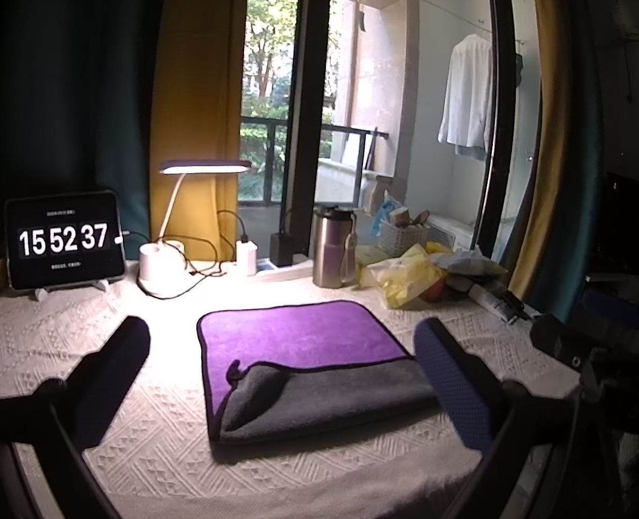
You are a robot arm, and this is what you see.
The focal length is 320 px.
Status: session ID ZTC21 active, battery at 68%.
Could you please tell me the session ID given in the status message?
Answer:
The session ID is ZTC21.
I'm trying to tell which is farther from the camera, the surface at (x=198, y=343) or the steel tumbler seen at (x=331, y=246).
Answer:
the steel tumbler seen at (x=331, y=246)
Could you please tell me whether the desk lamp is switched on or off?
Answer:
The desk lamp is switched on.
From where the camera is, is the lit desk lamp seen at (x=162, y=265) the more distant one compared to the white textured tablecloth seen at (x=64, y=336)?
Answer:
yes
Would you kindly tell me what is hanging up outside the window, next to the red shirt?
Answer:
The hanging shirt is white, not red.
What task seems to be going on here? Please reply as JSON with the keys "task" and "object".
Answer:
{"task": "folding or unfolding", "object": "cloth"}
How far away from the viewer does the surface at (x=446, y=191) sit in cm? No need to be exact.
Answer:
265 centimeters
